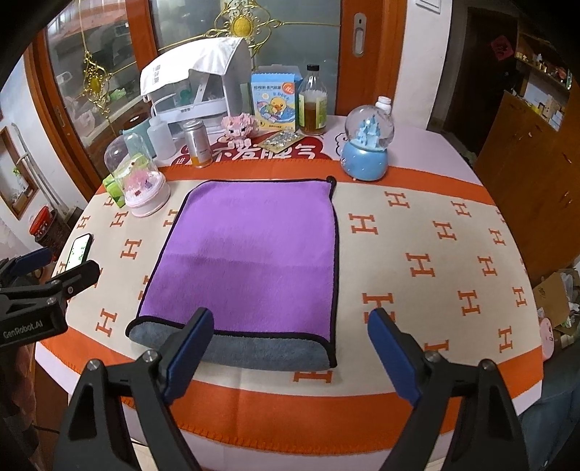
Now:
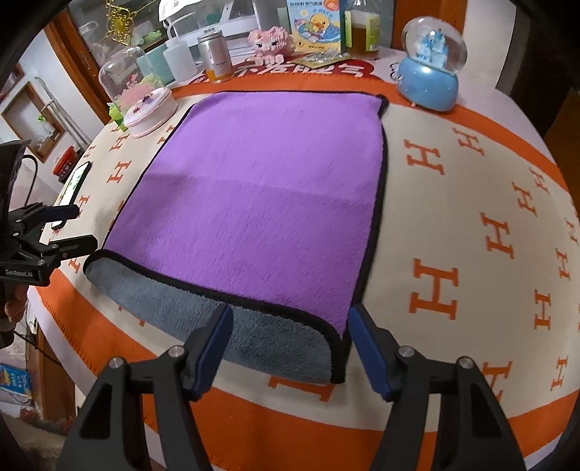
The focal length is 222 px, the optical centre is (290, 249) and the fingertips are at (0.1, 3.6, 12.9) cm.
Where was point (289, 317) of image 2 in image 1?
[298, 337]
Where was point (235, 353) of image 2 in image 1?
[272, 364]
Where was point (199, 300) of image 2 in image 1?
[241, 339]
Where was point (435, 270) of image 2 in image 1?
[377, 297]
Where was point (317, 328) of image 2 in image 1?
[315, 340]
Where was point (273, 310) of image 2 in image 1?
[288, 335]
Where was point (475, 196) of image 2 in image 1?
[401, 242]
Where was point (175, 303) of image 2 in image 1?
[225, 344]
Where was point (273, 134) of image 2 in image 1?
[261, 223]
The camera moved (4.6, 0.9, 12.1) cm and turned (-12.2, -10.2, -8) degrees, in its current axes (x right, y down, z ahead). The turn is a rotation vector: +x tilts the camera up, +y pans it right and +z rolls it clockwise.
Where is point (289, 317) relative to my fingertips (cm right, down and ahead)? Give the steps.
In image 1: (298, 337)
Lens distortion: small
With the camera's turn undone = (298, 337) rotated by (12.2, 10.2, 8) degrees = (328, 290)
Parallax in x = 328 - 289 = 39 px
Pixels from centre = 328 - 290 = 38 px
Depth = (focal length * move right - pixels from centre * move ahead) / parallax = (222 * 4.6 - 38 * 12.1) / 39 = (1021.2 - 459.8) / 39 = 561.4 / 39 = 14.4 cm
Right of the camera ≈ -0.1 cm
Down from the camera ≈ 4.6 cm
Offset = (right, down, depth) - fingertips = (-0.1, 4.6, 14.4) - (0.1, 3.6, 12.9) = (-0.2, 1.0, 1.5) cm
Would closing now pinch that exact spot? maybe
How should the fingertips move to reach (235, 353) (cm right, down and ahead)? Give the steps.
In image 1: (272, 364)
Lens distortion: large, but it mostly cancels out here
With the camera's turn undone = (272, 364) rotated by (12.2, 10.2, 8) degrees = (300, 308)
Parallax in x = 300 - 235 = 65 px
Pixels from centre = 300 - 290 = 10 px
Depth = (focal length * move right - pixels from centre * move ahead) / parallax = (222 * 4.6 - 10 * 12.1) / 65 = (1021.2 - 121) / 65 = 900.2 / 65 = 13.8 cm
Right of the camera ≈ -3.8 cm
Down from the camera ≈ 7.2 cm
Offset = (right, down, depth) - fingertips = (-3.8, 7.2, 13.8) - (0.1, 3.6, 12.9) = (-3.9, 3.6, 0.9) cm
Would closing now pinch that exact spot? no
